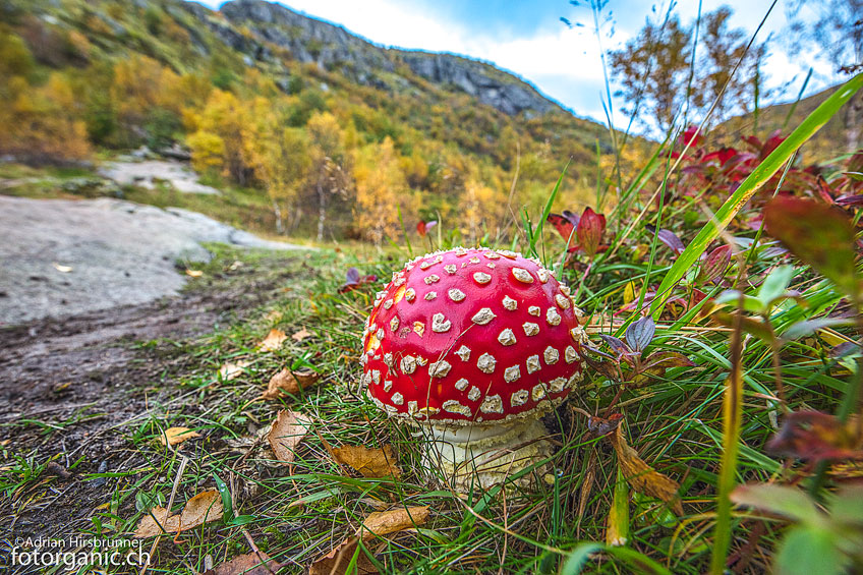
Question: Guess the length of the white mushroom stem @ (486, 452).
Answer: 5.8 cm

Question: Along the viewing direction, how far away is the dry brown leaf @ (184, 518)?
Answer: 18.0 cm

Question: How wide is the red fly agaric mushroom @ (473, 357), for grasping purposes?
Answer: 10.1 cm

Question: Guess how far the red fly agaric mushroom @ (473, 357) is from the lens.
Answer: 17.1 cm

